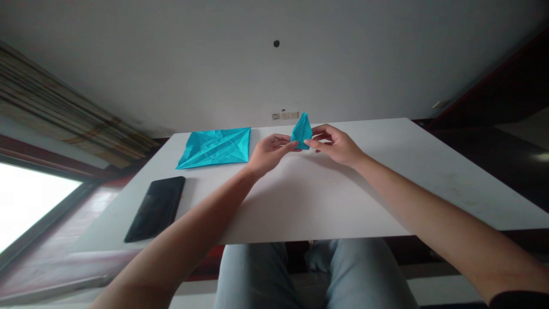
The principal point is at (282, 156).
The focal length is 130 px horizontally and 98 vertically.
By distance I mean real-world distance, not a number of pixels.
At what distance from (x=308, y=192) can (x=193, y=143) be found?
422 millimetres

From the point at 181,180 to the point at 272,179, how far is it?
0.773 ft

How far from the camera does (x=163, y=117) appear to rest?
127.1 cm

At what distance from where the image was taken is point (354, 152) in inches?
10.44

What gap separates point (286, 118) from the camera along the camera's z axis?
126.3 cm

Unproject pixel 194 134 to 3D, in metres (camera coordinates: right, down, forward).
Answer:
(-0.313, -0.105, 0.471)

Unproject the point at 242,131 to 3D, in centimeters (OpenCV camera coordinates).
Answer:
(-14.7, -12.3, 48.1)

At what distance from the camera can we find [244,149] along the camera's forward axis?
1.360ft

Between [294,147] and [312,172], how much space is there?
10.1 centimetres

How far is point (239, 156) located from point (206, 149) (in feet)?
0.412

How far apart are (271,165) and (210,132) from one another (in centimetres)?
33.8

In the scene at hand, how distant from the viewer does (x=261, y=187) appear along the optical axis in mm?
311

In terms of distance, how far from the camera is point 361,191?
0.953ft

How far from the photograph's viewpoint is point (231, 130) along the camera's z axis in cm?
48.6

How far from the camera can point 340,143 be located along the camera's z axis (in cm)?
26.8

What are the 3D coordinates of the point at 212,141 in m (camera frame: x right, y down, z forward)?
(-0.244, -0.071, 0.461)

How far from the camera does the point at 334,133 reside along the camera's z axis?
27.4cm
